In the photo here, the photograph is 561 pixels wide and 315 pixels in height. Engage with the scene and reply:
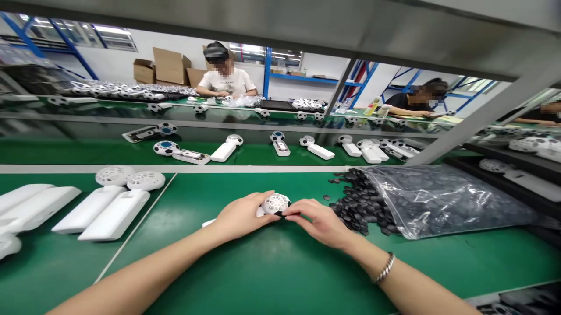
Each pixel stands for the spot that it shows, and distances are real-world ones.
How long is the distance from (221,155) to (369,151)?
0.60m

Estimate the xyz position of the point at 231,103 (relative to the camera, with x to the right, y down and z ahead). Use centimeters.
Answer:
(-34.4, -55.1, 106.0)

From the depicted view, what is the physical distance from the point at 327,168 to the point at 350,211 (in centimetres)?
17.1

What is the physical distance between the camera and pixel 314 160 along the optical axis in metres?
0.58

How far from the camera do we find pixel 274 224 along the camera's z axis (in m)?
0.29

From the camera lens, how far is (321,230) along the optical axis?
213mm

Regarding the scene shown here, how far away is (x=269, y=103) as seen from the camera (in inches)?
50.73

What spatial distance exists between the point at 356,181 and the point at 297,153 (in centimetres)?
26.9

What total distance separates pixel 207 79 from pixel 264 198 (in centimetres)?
147.5

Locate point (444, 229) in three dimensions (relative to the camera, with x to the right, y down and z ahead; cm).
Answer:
(35.6, 20.2, 29.0)

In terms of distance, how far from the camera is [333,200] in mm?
364

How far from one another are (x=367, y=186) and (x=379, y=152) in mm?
288

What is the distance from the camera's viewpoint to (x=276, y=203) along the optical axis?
10.92 inches

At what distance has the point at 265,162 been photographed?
1.706 feet

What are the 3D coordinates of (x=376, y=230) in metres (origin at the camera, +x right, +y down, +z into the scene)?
(0.224, 0.216, 0.307)

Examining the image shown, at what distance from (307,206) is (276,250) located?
0.13 metres

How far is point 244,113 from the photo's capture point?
1.17 meters

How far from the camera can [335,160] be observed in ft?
1.93
